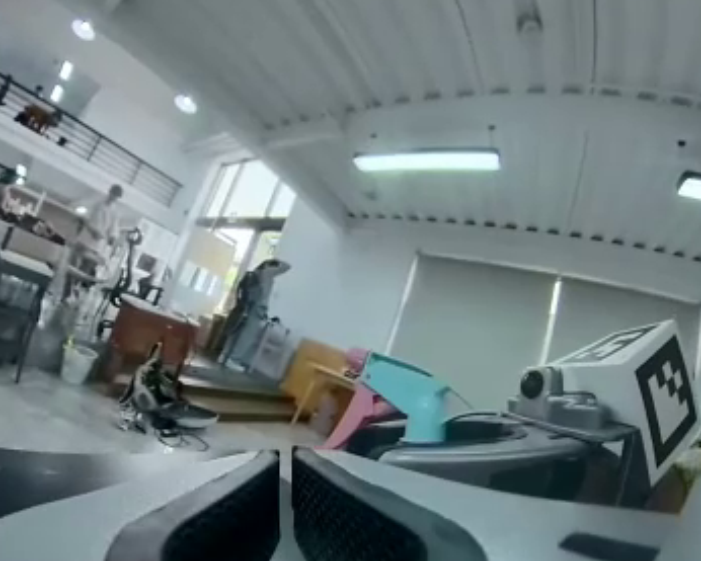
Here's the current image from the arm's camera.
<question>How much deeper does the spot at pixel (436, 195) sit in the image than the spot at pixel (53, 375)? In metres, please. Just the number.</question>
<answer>2.00</answer>
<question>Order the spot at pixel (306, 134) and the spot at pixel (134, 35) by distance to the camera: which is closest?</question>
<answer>spot at pixel (134, 35)</answer>
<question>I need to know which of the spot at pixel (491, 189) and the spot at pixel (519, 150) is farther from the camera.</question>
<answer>spot at pixel (491, 189)</answer>
